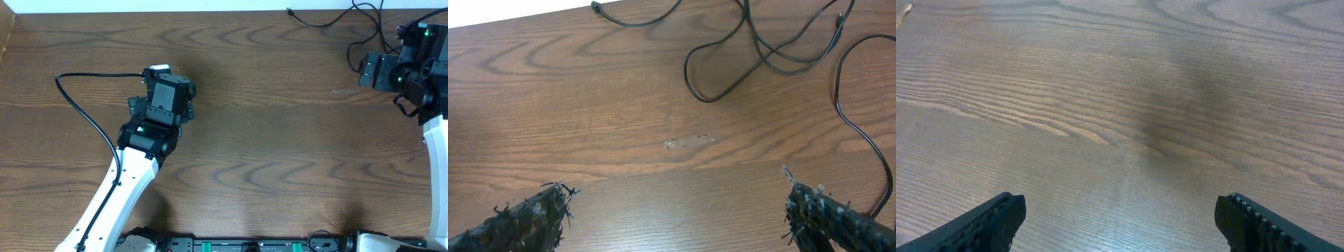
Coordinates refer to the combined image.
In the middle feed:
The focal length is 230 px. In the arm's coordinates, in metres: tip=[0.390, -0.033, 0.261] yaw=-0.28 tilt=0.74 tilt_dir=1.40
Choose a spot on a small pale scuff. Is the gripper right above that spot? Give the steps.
Small pale scuff: at (686, 142)
Spot straight below the gripper: (686, 199)
Gap right in the image ≈ 0.000 m
Gap up in the image ≈ 0.090 m
Image right, in the arm's axes = (cos(yaw), sin(yaw)) = (cos(-0.28), sin(-0.28)) = (0.961, -0.276)
Image up, in the arm's axes = (-sin(yaw), cos(yaw)) = (0.276, 0.961)
Move = gap right × image right + gap up × image up = 0.000 × (0.961, -0.276) + 0.090 × (0.276, 0.961) = (0.025, 0.086) m
Target = tip + move = (0.390, -0.033) + (0.025, 0.086) = (0.415, 0.053) m
Distance to move = √(0.025² + 0.086²) = 0.090 m
Lined up (within 0.02 m)? 0.090 ≥ 0.02, so no
